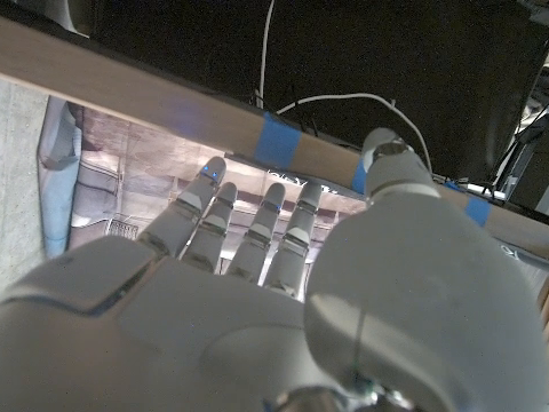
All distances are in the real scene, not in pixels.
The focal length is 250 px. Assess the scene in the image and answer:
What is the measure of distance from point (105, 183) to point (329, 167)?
2.904ft

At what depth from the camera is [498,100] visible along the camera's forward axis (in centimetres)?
100.9

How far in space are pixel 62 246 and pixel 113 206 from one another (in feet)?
0.653

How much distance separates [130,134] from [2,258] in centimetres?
46.1

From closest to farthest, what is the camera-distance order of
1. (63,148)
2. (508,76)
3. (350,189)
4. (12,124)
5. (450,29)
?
(350,189) < (12,124) < (63,148) < (450,29) < (508,76)

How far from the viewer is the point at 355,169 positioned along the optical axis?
16.6 centimetres

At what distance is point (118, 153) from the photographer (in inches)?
31.76

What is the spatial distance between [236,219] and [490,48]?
1.004m

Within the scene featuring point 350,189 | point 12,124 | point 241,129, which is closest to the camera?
point 241,129

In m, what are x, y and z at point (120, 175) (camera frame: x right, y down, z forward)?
(-0.521, -0.094, 0.821)

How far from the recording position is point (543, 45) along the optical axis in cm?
101.7

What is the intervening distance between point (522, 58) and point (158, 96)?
4.428ft

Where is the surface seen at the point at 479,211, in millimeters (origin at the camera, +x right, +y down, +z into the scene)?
(154, 4, 206)

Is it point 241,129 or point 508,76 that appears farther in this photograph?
point 508,76

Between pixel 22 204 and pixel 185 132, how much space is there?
31.82 inches

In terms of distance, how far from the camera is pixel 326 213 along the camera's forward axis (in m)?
0.997

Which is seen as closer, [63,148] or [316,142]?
[316,142]

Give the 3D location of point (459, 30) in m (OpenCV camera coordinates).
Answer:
(0.565, -0.500, 0.854)

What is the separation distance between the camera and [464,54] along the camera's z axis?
88.8cm

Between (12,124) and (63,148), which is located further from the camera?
(63,148)

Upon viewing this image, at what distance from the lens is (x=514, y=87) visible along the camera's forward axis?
3.371ft

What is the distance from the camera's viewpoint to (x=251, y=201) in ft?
3.021

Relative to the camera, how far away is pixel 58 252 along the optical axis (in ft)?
2.574
